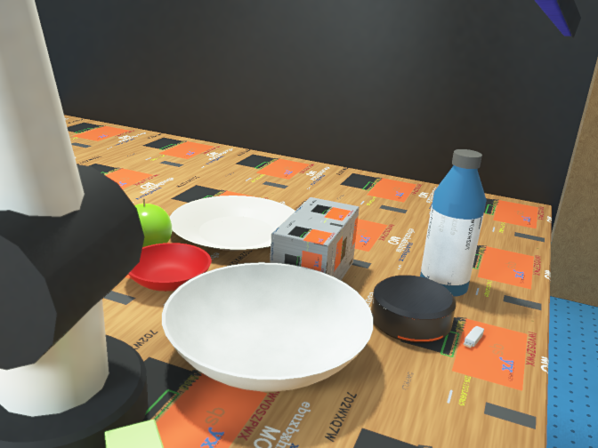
Quick one: depth of the can @ (413, 308)?
Answer: approx. 56.4 centimetres
How far are the bowl @ (169, 266) and pixel (255, 414) from each other?
Answer: approx. 26.1 centimetres
Compare the depth of pixel (255, 414) and the plate @ (230, 221); which is closer to the camera?
Answer: pixel (255, 414)
Quick one: depth of the bowl @ (169, 266)?
Answer: approx. 67.6 centimetres
How far apart, point to point, are the can @ (413, 308) and the plate @ (230, 221)?
Answer: approx. 33.1 centimetres
What's the z-distance of pixel (154, 358) from the camera?
Answer: approx. 52.6 centimetres
What's the distance to pixel (251, 238) from the camera position?
Answer: approx. 76.0 centimetres
